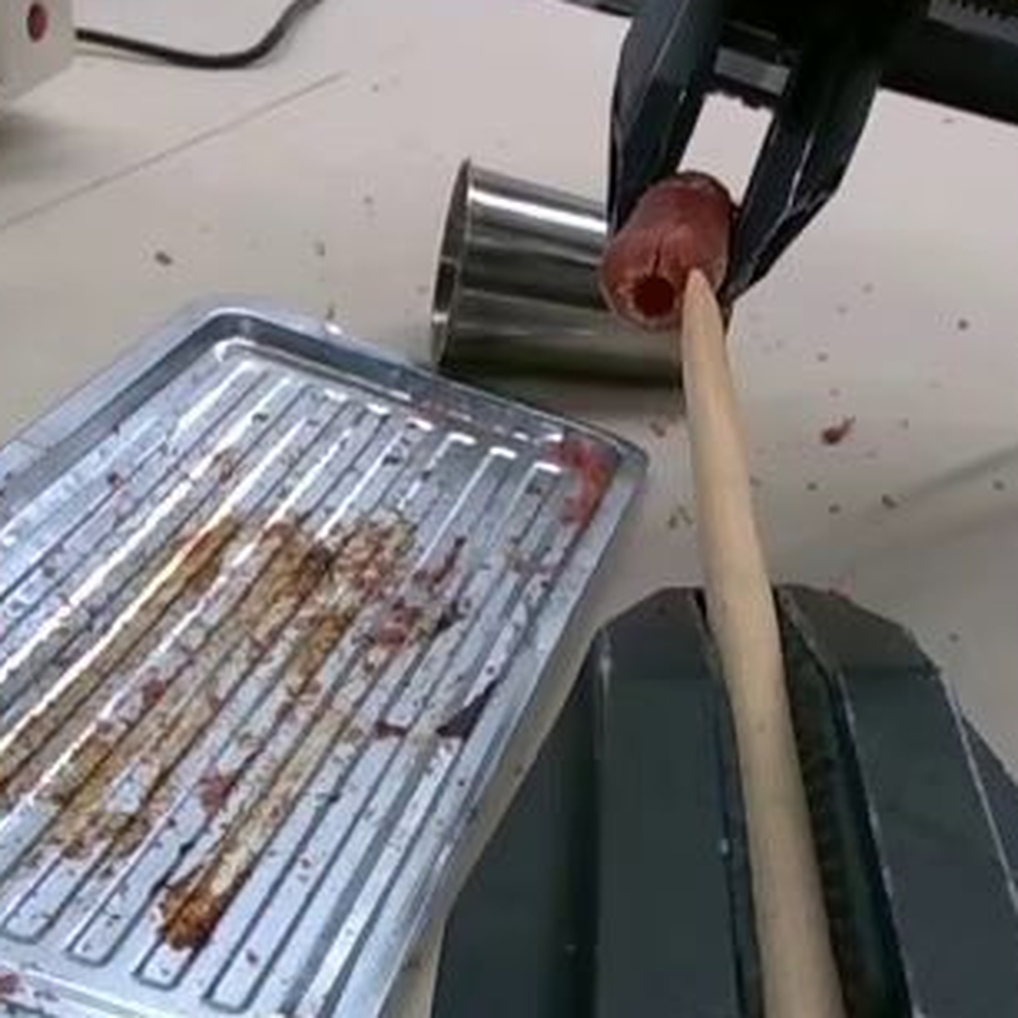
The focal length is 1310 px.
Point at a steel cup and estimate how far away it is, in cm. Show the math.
Pixel: (528, 280)
Edges: (553, 372), (565, 193)
Span in the image = sqrt((565 - 553)^2 + (372 - 193)^2) = 179 px
True span ≈ 5.2 cm
Depth = focal length * true span / span in the image = 1310 * 5.2 / 179 = 38.1 cm
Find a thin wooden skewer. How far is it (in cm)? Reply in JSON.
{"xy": [751, 747], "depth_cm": 7.7}
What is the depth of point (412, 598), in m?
0.302
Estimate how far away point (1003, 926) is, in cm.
6.4
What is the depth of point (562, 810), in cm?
7.2
